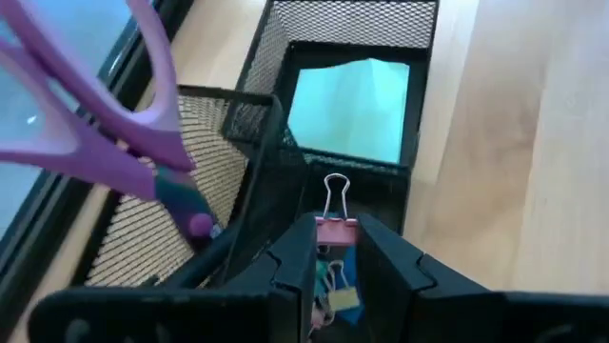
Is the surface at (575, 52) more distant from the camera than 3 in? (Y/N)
Y

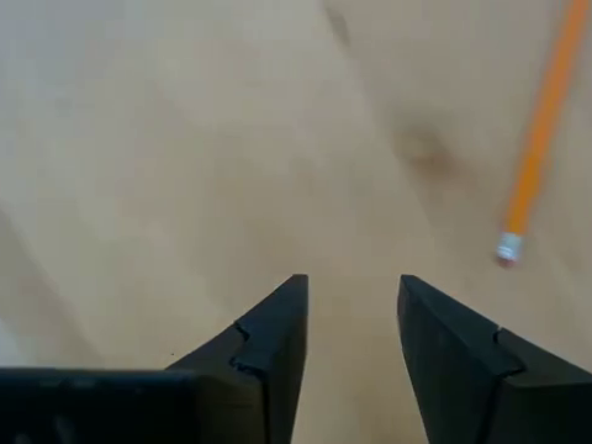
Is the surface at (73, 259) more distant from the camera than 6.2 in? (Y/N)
Y

